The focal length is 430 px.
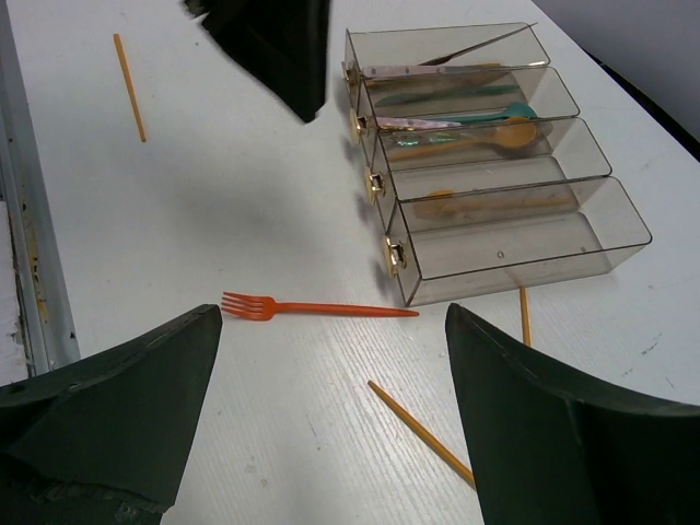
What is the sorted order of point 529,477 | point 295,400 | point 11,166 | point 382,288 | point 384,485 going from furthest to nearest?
point 11,166
point 382,288
point 295,400
point 384,485
point 529,477

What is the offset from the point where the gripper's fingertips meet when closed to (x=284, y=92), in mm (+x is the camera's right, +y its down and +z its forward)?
(-37, -133, 131)

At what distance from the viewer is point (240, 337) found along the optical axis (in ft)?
1.239

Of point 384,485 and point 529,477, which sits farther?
point 384,485

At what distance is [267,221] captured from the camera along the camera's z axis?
0.434m

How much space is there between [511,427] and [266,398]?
0.961 feet

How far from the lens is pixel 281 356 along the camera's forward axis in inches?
14.67

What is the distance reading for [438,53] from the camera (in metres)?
0.523

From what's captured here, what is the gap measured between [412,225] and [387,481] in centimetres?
23.0

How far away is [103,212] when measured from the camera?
42.7 centimetres

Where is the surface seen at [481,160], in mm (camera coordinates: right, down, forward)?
(150, -124, 487)

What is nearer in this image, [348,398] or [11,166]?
[348,398]

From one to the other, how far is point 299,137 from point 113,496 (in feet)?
1.474

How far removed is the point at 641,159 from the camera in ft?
1.661

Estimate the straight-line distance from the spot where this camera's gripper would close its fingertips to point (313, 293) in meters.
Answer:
0.254

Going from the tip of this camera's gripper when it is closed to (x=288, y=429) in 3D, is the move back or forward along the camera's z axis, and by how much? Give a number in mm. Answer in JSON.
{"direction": "forward", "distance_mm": 196}

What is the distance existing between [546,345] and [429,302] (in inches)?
4.50

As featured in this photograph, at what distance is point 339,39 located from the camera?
572mm

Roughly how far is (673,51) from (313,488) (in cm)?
65.6

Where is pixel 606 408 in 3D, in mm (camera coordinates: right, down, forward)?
(39, 21, 64)

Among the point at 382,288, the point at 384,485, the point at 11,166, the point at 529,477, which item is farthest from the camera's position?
the point at 11,166

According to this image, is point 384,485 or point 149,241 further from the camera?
point 149,241

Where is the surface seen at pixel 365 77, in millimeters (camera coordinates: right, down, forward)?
(16, -201, 447)

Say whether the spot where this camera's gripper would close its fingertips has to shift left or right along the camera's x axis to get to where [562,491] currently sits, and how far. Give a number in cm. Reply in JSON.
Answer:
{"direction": "right", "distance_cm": 4.2}

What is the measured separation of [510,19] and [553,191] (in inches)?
13.87

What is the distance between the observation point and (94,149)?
0.463 meters

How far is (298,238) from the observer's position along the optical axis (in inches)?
16.82
